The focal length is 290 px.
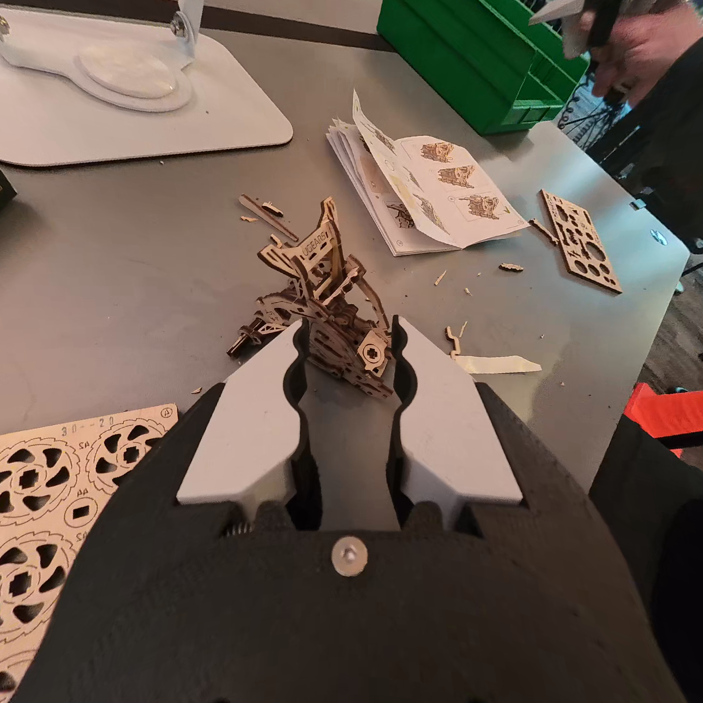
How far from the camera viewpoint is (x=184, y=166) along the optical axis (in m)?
0.225

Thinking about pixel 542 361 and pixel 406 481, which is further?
pixel 542 361

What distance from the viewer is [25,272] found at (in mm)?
156

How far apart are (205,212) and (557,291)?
0.358 m

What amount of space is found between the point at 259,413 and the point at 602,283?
0.453m

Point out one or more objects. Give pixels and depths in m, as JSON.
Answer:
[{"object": "open instruction booklet", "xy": [437, 190], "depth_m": 0.321}, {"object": "grey table", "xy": [114, 266], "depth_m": 0.174}, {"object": "half-built wooden model", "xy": [323, 289], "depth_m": 0.158}, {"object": "small punched sheet", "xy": [582, 243], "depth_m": 0.400}]

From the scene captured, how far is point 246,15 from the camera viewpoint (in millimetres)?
363

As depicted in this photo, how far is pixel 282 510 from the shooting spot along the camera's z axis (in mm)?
59

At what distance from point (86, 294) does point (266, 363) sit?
13.5 cm

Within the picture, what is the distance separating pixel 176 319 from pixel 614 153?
2.605 m

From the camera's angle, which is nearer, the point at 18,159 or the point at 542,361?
the point at 18,159

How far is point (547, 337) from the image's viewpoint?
0.288 m

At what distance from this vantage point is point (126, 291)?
169mm

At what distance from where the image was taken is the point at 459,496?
0.062 m

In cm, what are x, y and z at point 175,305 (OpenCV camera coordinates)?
(-10.5, -2.7, 17.6)

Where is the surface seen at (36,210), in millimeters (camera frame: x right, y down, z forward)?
(-184, -82, 172)

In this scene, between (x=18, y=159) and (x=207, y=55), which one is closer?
(x=18, y=159)

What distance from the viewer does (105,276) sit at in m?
0.169
